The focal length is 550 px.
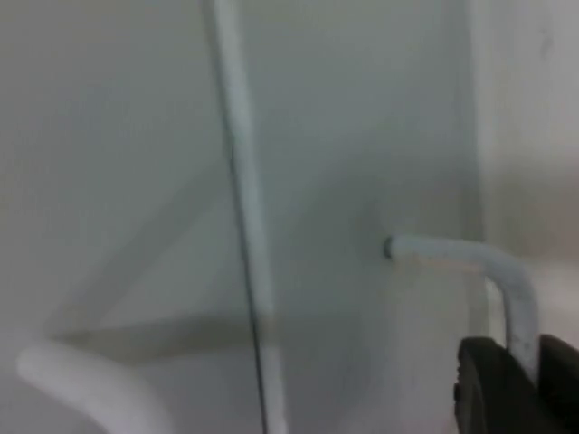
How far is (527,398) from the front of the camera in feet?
0.298

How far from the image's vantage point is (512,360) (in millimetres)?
105

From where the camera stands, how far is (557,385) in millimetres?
96

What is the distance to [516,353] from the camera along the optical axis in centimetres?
10.8

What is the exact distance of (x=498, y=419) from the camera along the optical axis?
0.291ft
